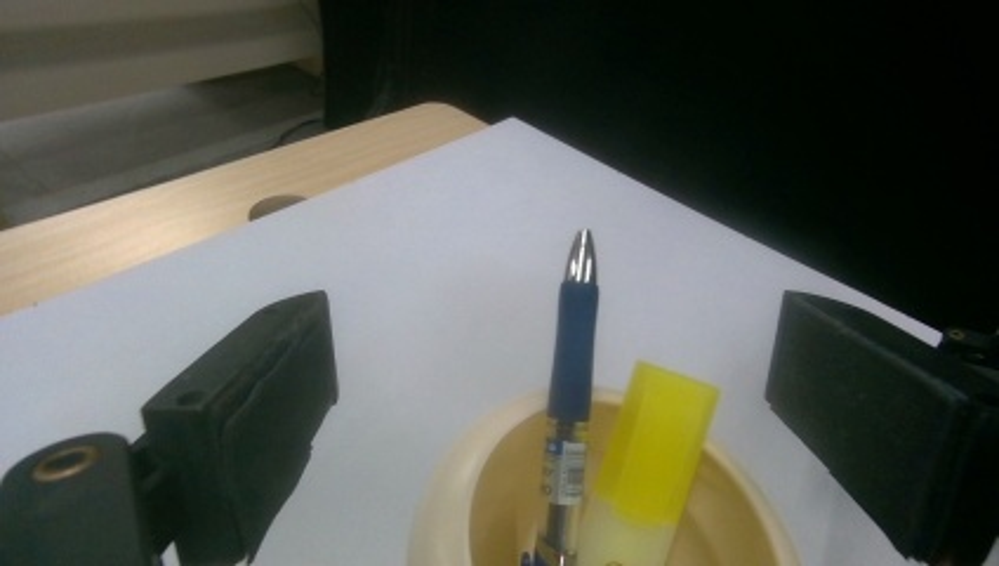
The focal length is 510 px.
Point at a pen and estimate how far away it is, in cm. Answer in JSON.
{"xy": [571, 392], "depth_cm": 13.8}
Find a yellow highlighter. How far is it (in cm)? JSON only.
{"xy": [637, 501], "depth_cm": 13.9}
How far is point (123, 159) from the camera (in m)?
1.462
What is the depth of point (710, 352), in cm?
31.8
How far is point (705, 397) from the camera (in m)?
0.137
